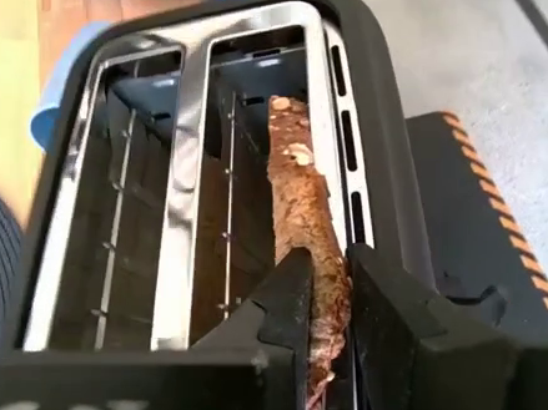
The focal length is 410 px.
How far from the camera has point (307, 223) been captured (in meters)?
0.111

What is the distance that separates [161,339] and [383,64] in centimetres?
12.3

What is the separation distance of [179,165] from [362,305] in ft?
0.280

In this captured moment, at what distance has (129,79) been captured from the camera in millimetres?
165

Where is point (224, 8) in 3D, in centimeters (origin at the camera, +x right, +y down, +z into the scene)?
(-2.0, -8.0, 16.4)

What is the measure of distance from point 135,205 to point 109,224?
0.052 feet

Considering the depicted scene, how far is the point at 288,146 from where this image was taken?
0.435 ft

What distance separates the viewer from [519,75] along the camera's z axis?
1.410 metres

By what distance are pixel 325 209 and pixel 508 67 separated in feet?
5.319

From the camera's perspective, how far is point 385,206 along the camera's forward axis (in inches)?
4.87

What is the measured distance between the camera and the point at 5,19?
391mm

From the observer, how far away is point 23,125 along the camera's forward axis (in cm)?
34.6

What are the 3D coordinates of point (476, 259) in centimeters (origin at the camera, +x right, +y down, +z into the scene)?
(57.8, 15.7, 114.8)

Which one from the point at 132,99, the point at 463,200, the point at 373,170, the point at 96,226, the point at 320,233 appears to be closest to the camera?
the point at 320,233

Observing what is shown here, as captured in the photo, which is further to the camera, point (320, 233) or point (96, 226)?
point (96, 226)

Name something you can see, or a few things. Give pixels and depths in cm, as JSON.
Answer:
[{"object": "brown toast slice", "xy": [301, 203], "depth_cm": 11.5}]

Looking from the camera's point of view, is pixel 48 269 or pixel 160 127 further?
pixel 160 127

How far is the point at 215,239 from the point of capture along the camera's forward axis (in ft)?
0.458
